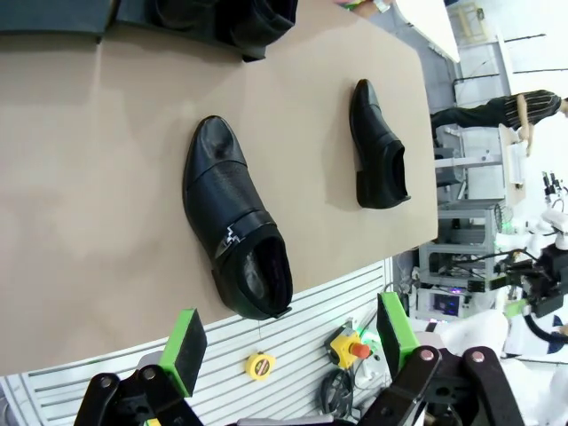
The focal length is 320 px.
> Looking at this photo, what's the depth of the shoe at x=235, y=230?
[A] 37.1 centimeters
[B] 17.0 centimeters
[A] 37.1 centimeters
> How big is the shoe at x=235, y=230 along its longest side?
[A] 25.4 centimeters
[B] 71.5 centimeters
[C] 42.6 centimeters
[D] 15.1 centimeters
[A] 25.4 centimeters
